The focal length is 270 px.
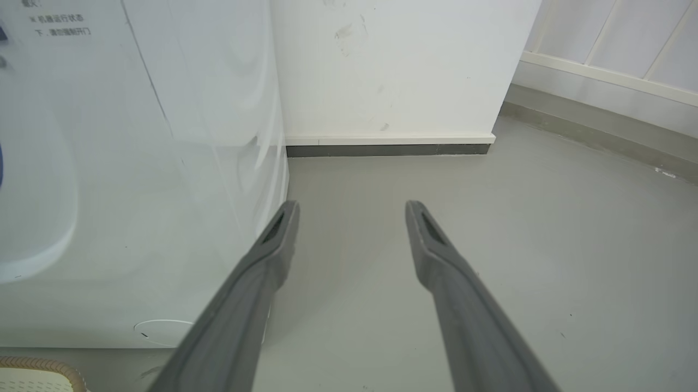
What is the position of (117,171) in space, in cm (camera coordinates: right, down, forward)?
(-16.7, -1.5, 19.2)

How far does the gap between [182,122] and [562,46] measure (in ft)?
4.818

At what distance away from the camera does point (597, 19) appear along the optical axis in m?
0.975

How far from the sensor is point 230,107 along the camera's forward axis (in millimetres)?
300

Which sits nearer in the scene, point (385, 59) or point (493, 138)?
point (385, 59)

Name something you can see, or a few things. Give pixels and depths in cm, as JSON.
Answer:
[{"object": "white wall", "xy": [381, 70], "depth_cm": 72.8}]

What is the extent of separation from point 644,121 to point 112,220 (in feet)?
5.557

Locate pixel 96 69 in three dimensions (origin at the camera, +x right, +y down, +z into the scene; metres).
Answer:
(-0.143, -0.070, 0.146)

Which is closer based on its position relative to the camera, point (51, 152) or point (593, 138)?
point (51, 152)

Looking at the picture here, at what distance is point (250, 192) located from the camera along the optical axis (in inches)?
14.74

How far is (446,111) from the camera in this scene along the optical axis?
32.03 inches

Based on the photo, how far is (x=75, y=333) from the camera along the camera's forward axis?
364 millimetres

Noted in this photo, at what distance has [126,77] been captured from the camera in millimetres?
152

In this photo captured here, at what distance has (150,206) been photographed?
0.216 meters

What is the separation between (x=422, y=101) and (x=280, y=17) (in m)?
0.435

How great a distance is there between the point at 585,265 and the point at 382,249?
46.9 cm

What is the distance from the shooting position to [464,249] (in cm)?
62.5

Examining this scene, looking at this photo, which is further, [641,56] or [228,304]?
[641,56]
